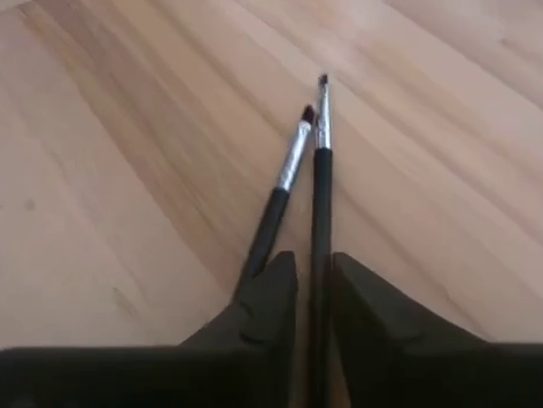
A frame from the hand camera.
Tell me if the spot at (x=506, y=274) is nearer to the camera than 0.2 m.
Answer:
Yes.
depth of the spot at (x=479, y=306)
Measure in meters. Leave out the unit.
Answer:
0.088
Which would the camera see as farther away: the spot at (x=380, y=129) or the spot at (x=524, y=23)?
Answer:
spot at (x=524, y=23)
